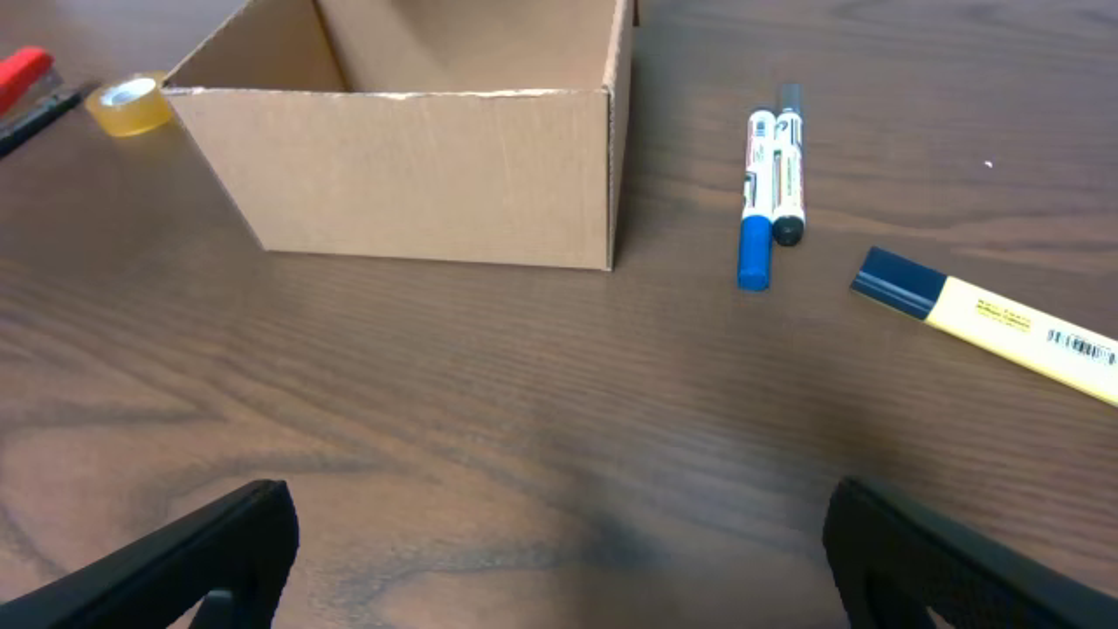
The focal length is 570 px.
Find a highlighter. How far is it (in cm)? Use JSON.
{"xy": [1035, 339], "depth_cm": 22.8}
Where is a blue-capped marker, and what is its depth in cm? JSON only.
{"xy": [755, 245], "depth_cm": 27.0}
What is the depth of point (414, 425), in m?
0.238
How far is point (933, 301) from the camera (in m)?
0.241
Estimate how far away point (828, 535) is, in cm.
9.4
